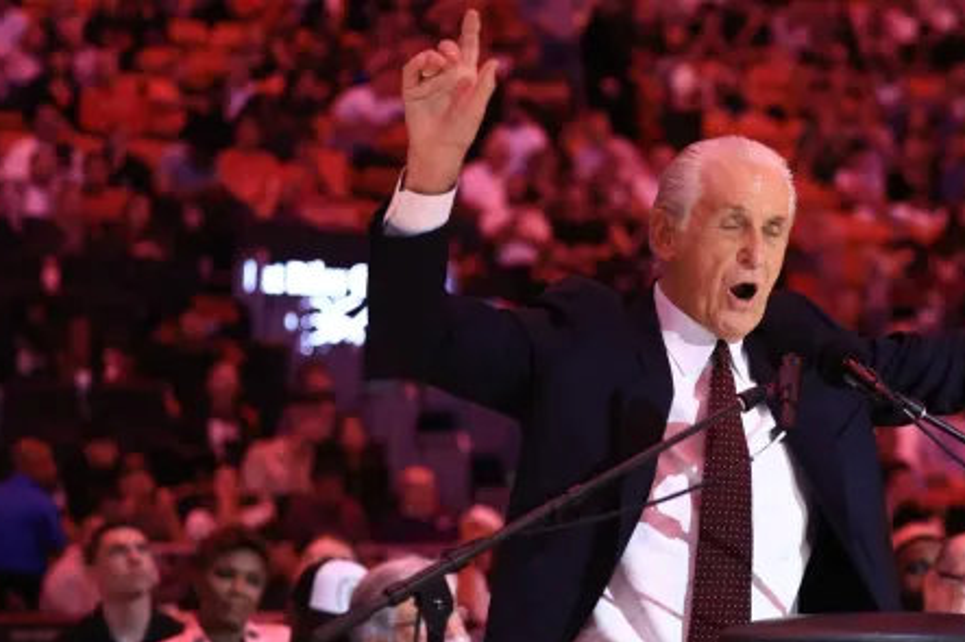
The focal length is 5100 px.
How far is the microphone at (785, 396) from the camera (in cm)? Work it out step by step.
Opposite edges: (791, 352), (782, 430)
Actual size across the line of sight: about 10.0 cm
Size in the image = sqrt((791 - 782)^2 + (430 - 352)^2) = 79 px
Depth = focal length * actual size / size in the image = 5100 * 10.0 / 79 = 645.6 cm
